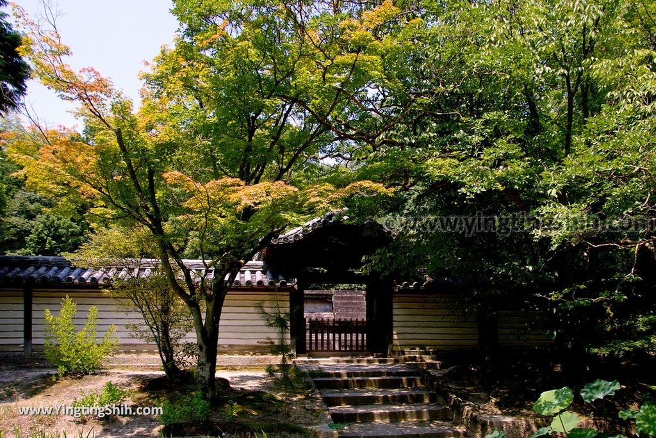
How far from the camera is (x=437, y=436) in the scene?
8.38 metres

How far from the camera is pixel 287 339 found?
12.7 meters

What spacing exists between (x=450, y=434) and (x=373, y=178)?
4821 mm

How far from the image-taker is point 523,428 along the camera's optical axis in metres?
8.12

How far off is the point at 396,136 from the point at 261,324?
20.0ft

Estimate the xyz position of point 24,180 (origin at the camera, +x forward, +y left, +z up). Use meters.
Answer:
(21.97, 14.29, 1.79)

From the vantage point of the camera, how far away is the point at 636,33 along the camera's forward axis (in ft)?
27.5

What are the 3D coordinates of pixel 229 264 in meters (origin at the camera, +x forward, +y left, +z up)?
(8.18, 1.72, -0.79)

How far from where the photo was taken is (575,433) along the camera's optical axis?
340 centimetres

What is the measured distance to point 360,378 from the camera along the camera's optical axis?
10.8 m

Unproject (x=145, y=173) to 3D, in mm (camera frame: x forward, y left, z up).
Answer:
(7281, 2841, 704)

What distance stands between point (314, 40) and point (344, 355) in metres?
8.61

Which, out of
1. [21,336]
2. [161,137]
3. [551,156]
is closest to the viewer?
[161,137]

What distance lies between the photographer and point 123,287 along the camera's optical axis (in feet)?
30.6

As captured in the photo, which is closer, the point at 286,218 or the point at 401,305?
the point at 286,218

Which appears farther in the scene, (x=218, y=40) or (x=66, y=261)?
(x=66, y=261)

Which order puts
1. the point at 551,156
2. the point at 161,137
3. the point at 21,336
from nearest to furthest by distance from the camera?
the point at 161,137 < the point at 551,156 < the point at 21,336

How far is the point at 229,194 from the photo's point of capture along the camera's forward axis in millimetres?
6969

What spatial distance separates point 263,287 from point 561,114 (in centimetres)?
803

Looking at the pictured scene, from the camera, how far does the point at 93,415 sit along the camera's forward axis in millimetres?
7680

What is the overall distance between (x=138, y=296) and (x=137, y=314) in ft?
10.6

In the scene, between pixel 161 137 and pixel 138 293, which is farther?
pixel 138 293

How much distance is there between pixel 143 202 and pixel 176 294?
2555mm
